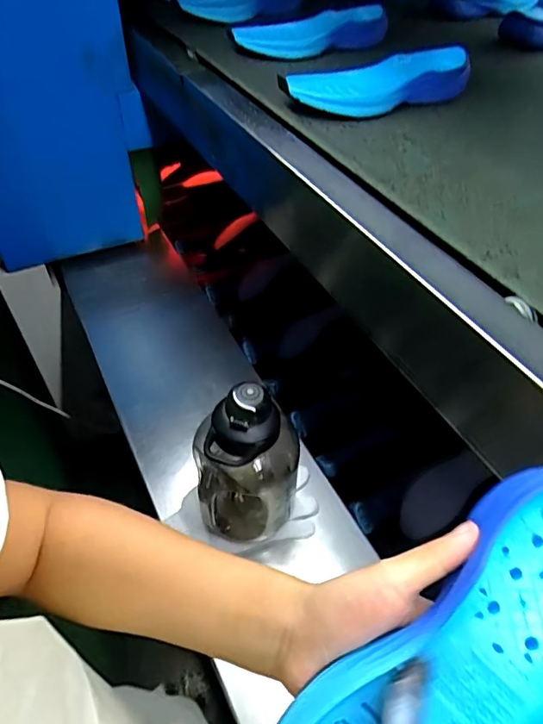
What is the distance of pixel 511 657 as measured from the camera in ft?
0.801

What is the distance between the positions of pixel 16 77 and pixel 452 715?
30.52 inches

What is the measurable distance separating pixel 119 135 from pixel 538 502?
0.832 m

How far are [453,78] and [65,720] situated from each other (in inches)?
29.96

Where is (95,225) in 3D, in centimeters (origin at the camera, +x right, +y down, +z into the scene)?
(-35.7, -27.7, 102.4)

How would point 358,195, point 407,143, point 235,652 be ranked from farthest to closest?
point 407,143 > point 358,195 > point 235,652

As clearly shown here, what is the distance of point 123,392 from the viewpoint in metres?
0.886

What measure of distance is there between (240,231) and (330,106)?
65.3 centimetres

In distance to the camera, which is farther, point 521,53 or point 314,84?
point 521,53

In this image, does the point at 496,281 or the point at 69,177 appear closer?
the point at 496,281

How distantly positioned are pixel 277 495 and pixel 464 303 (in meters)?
0.320

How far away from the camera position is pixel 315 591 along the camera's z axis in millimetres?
256

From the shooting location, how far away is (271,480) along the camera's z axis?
1.918 ft

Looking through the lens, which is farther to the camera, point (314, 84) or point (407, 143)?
point (314, 84)

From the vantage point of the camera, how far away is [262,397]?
1.803 ft

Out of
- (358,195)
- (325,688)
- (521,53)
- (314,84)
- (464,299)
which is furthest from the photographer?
(521,53)

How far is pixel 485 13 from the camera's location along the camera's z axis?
3.233ft

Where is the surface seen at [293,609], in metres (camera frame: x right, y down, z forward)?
(0.011, 0.126, 0.258)

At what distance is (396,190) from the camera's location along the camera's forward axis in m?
0.496

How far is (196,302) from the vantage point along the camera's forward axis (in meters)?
1.043

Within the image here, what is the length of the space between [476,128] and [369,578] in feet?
1.884

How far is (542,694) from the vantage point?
237 mm

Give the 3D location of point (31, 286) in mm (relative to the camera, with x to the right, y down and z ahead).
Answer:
(-505, -159, 1063)
